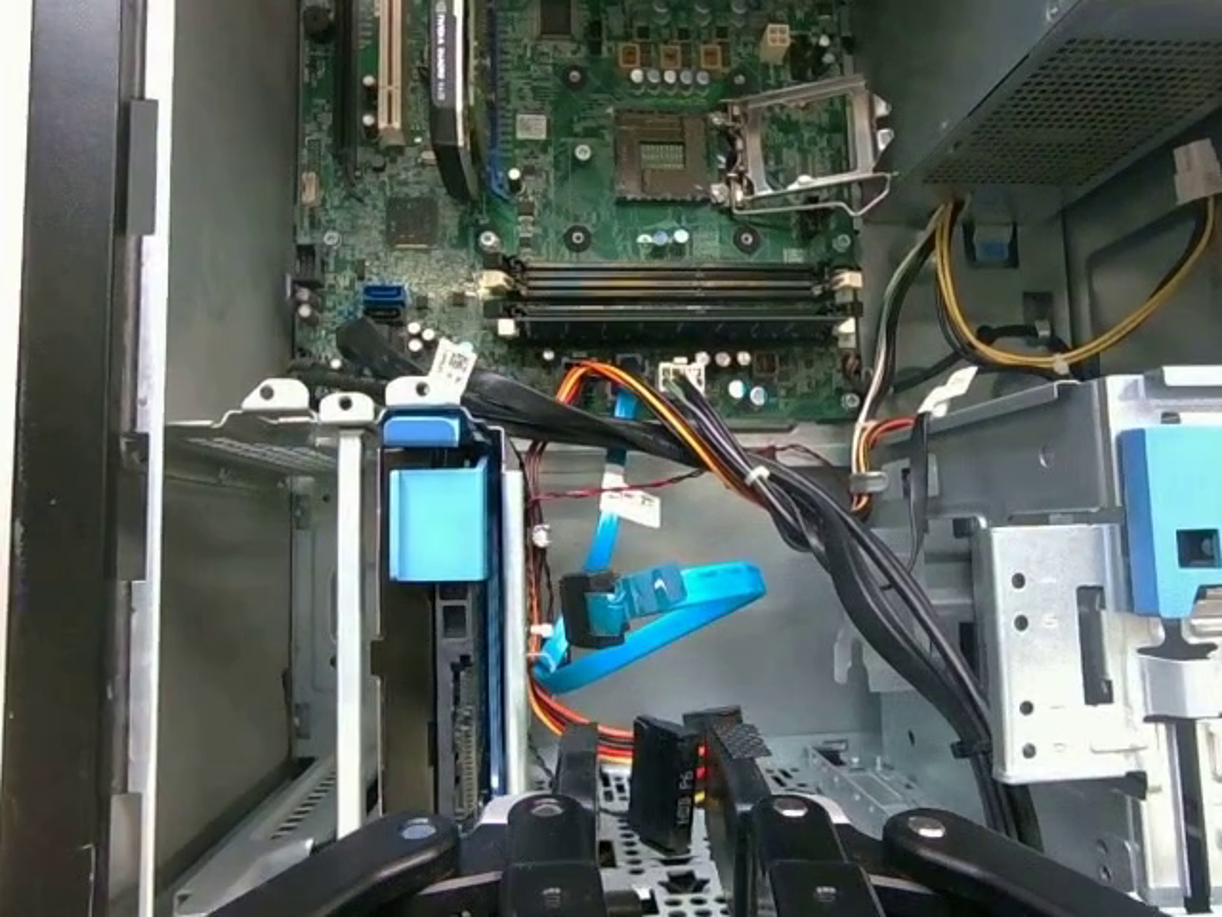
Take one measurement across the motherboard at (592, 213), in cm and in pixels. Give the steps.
Physical span ≈ 24.2 cm
Edge pixels: (298, 213), (854, 213)
Span in the image = 854 - 298 = 556 px
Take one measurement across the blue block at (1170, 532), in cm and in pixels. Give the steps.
Physical span ≈ 4.5 cm
Edge pixels: (1170, 425), (1170, 618)
Span in the image = 618 - 425 = 193 px
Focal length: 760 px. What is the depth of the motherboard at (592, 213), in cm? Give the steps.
Depth = focal length * physical span / span in the image = 760 * 24.2 / 556 = 33.1 cm
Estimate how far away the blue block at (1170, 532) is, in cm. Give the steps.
Depth = focal length * physical span / span in the image = 760 * 4.5 / 193 = 17.7 cm
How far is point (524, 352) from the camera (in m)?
0.32
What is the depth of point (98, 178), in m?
0.16
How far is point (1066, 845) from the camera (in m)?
0.20
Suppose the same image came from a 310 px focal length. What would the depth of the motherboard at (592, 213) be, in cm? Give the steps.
Depth = focal length * physical span / span in the image = 310 * 24.2 / 556 = 13.5 cm
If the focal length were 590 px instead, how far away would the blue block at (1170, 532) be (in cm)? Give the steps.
Depth = focal length * physical span / span in the image = 590 * 4.5 / 193 = 13.8 cm
